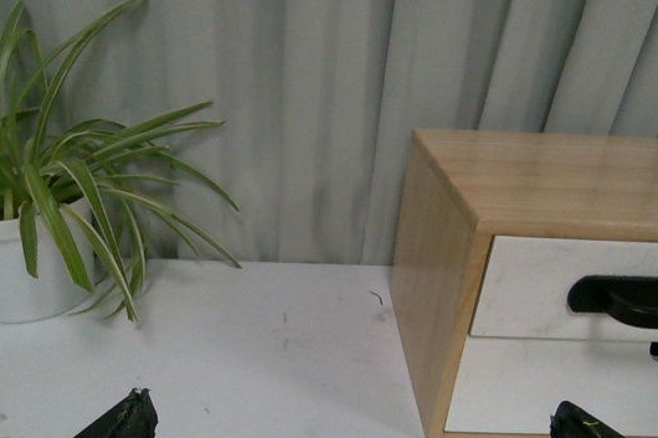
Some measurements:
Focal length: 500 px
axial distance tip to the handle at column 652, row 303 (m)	0.204
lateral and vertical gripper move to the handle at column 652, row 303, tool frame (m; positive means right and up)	[+0.228, -0.102]
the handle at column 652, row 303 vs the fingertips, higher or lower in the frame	higher
